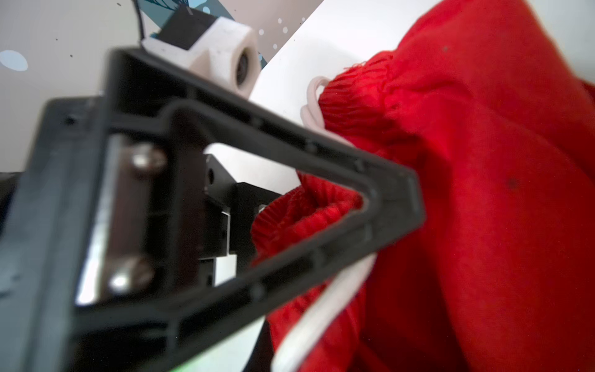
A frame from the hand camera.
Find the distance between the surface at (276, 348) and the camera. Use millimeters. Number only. 65
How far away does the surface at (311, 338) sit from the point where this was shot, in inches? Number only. 2.4
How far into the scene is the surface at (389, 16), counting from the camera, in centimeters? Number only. 22.5
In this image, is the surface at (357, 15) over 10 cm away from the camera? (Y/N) Y
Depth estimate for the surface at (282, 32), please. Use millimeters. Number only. 360
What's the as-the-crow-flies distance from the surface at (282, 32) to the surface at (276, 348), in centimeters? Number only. 41.5
